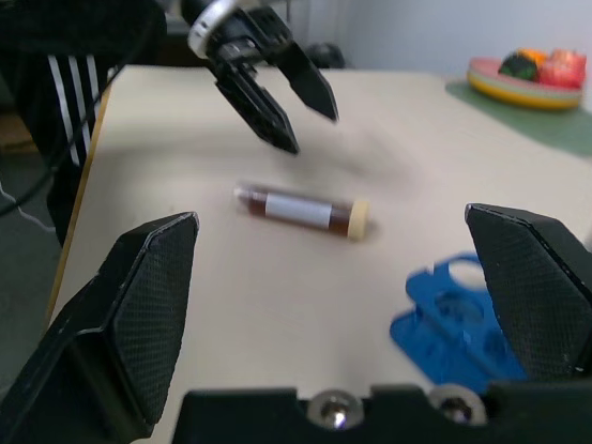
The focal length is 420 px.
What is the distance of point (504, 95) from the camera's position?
0.723 m

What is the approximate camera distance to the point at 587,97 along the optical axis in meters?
0.760

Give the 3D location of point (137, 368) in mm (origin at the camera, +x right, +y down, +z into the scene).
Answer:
(-25, 23, 68)

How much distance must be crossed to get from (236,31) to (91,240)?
0.634 ft

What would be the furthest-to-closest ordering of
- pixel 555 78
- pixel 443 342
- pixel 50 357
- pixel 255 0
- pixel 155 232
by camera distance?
pixel 555 78
pixel 255 0
pixel 443 342
pixel 155 232
pixel 50 357

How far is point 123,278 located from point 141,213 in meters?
0.307

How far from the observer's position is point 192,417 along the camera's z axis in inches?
2.00

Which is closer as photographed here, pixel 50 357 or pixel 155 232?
pixel 50 357

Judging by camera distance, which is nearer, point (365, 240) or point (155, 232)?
point (155, 232)

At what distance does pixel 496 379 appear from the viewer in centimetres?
20.0

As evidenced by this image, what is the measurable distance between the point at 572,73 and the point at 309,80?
58.8cm

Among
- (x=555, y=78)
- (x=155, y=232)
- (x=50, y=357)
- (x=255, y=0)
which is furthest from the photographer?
(x=555, y=78)

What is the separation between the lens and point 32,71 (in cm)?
86.2

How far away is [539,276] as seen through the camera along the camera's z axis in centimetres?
7.4

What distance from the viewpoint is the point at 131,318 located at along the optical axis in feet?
0.220

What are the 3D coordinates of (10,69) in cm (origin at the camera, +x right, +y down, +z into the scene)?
(-58.5, -31.4, 87.0)

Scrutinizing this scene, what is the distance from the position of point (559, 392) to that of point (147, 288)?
0.062 meters

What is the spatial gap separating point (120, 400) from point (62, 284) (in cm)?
25.1

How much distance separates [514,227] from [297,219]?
0.899ft

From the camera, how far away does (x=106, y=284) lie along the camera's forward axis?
6.8cm

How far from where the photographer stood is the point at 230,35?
0.324 metres

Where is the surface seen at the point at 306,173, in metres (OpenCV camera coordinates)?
(0.011, -0.049, 0.435)

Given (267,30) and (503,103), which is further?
(503,103)
